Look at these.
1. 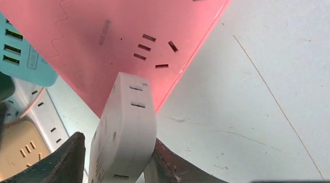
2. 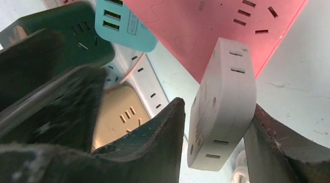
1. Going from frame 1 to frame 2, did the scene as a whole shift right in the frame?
Yes
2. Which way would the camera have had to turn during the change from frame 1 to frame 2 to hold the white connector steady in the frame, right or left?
Right
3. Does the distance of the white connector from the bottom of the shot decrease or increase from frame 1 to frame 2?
Increase
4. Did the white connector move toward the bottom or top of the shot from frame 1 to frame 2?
Top
